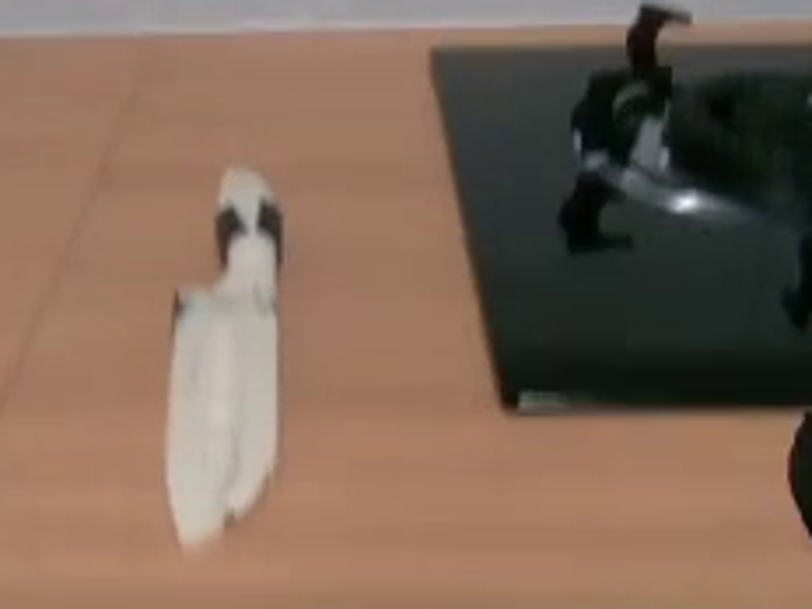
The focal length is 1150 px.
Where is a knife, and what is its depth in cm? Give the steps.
Location: (225, 400)
Edge pixels: (174, 355), (279, 359)
Size in pixels = sqrt((279 - 174)**2 + (359 - 355)**2) = 105 px
Physical size ~ 3.8 cm
Distance = focal length * physical size / size in pixels = 1150 * 3.8 / 105 = 41.6 cm
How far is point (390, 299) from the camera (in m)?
0.457
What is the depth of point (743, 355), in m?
0.423
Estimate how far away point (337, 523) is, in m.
0.366
